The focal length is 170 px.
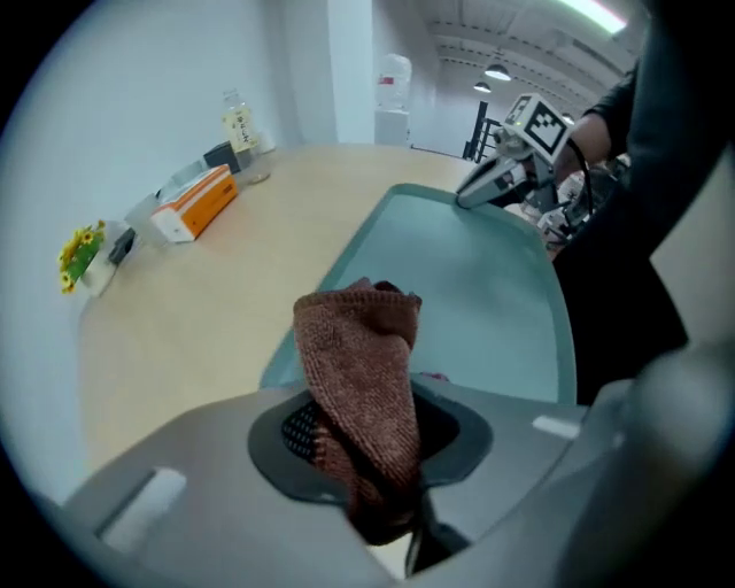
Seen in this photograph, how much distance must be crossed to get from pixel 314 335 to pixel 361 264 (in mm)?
104

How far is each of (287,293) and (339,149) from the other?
0.542 meters

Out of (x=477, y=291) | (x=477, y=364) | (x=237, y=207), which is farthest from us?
(x=237, y=207)

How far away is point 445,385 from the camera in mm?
81

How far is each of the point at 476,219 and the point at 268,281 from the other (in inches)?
11.38

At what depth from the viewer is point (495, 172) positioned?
17.8cm

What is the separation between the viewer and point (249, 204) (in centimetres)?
26.8

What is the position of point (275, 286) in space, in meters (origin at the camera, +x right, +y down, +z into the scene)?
(-0.093, -0.004, 0.162)

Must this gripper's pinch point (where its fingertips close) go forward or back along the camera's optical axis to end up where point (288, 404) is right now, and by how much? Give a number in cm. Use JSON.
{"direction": "back", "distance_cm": 4.2}

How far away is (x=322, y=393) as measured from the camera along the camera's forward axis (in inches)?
2.93

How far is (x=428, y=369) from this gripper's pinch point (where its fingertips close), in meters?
0.038

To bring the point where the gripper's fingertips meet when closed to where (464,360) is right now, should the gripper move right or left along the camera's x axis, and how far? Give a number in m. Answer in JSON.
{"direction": "right", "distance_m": 0.068}

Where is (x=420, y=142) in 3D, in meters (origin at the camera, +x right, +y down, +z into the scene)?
(1.166, -3.203, 2.994)

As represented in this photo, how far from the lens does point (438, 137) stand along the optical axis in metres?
2.846

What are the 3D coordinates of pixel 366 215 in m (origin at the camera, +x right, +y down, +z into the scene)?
(0.000, -0.105, 0.230)

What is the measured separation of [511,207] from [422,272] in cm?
28.9

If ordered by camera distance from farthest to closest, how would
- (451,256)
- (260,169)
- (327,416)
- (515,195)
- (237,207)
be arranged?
(260,169) → (237,207) → (515,195) → (451,256) → (327,416)

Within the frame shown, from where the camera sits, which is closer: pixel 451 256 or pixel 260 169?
pixel 451 256

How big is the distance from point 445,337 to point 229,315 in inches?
7.85

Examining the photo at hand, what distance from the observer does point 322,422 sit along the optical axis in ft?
0.245

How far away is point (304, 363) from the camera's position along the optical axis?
0.080 metres

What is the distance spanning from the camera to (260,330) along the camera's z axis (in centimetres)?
13.6

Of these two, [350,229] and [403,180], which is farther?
[403,180]

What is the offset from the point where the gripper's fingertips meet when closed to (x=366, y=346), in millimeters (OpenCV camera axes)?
(-8, -24, -22)

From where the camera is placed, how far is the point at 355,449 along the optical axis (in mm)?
65

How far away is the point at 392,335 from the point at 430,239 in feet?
0.484
